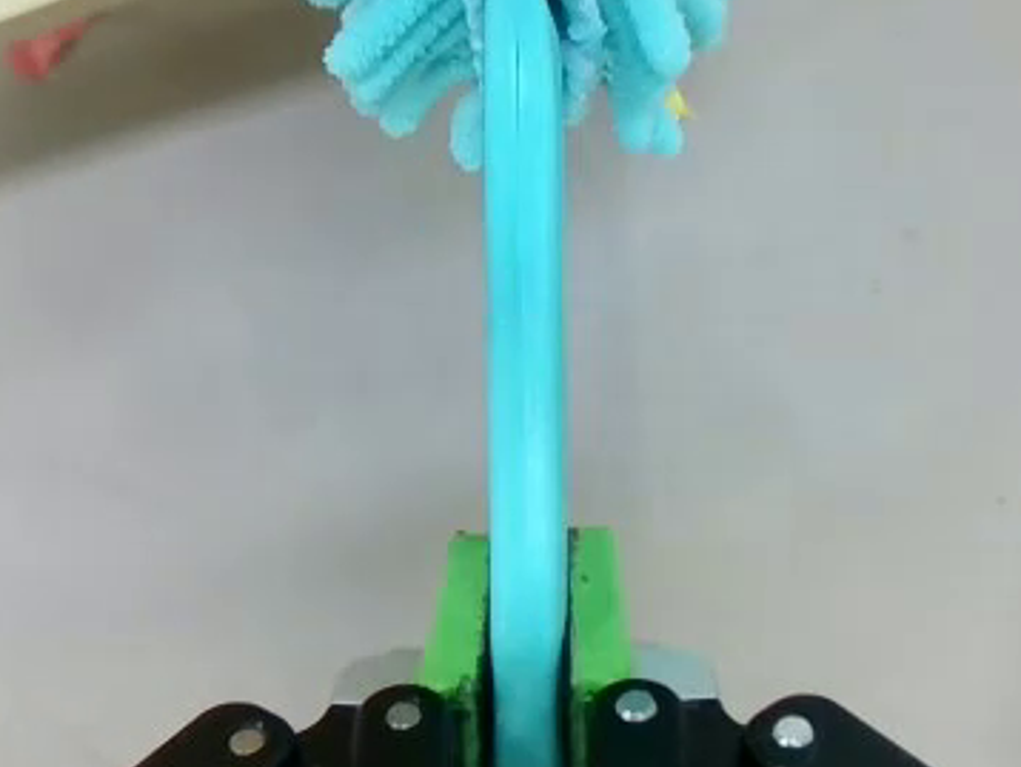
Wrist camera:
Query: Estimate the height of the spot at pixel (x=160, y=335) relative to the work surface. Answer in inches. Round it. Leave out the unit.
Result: 0
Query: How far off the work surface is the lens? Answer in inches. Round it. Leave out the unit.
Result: 15
